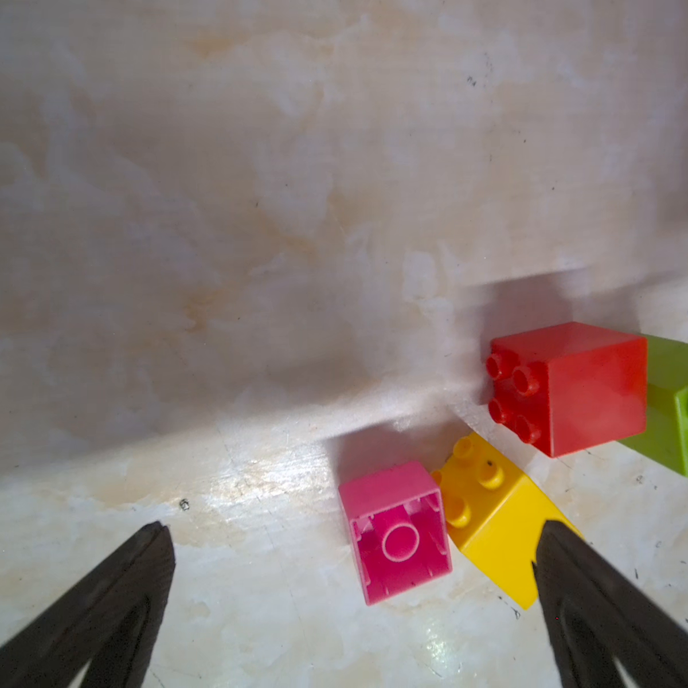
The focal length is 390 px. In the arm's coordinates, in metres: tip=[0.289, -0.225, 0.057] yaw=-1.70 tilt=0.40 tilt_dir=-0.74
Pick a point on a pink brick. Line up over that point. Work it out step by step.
Pink brick: pixel (391, 503)
Going straight down, the gripper lands at: (317, 457)
Gap right in the image ≈ 0.021 m
Gap up in the image ≈ -0.006 m
Image right, in the arm's axes = (cos(yaw), sin(yaw)) = (cos(-1.70), sin(-1.70)) = (-0.129, -0.992)
Image up, in the arm's axes = (-sin(yaw), cos(yaw)) = (0.992, -0.129)
Move = gap right × image right + gap up × image up = 0.021 × (-0.129, -0.992) + (-0.006) × (0.992, -0.129) = (-0.009, -0.020) m
New position = tip + move = (0.289, -0.225) + (-0.009, -0.020) = (0.280, -0.245) m
Length of the move = √((-0.009)² + (-0.020)²) = 0.022 m
Lined up before moving (within 0.02 m)? 0.022 ≥ 0.02, so no
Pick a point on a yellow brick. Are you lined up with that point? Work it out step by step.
Yellow brick: pixel (499, 509)
Going straight down, the gripper lands at: (317, 457)
Gap right in the image ≈ 0.055 m
Gap up in the image ≈ -0.009 m
Image right, in the arm's axes = (cos(yaw), sin(yaw)) = (cos(-1.70), sin(-1.70)) = (-0.129, -0.992)
Image up, in the arm's axes = (-sin(yaw), cos(yaw)) = (0.992, -0.129)
Move = gap right × image right + gap up × image up = 0.055 × (-0.129, -0.992) + (-0.009) × (0.992, -0.129) = (-0.016, -0.053) m
New position = tip + move = (0.289, -0.225) + (-0.016, -0.053) = (0.273, -0.278) m
Length of the move = √((-0.016)² + (-0.053)²) = 0.055 m
Lined up (within 0.02 m)? 0.055 ≥ 0.02, so no
